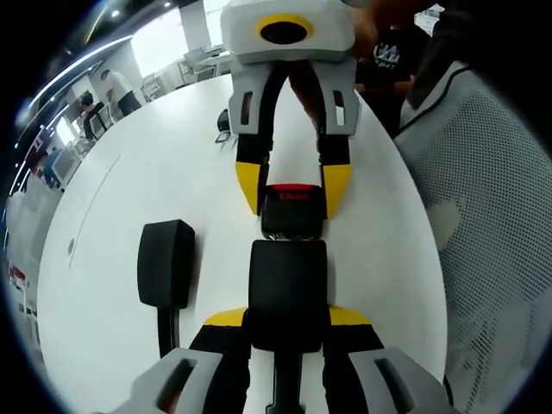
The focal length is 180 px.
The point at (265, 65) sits 9.8 cm from the camera.
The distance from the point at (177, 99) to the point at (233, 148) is 43.3 cm.
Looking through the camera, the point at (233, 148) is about 22.0 cm away.
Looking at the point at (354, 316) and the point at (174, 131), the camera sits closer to the point at (354, 316).
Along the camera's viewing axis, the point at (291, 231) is 13.6 cm out.
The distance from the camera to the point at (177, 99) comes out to 40.8 cm.
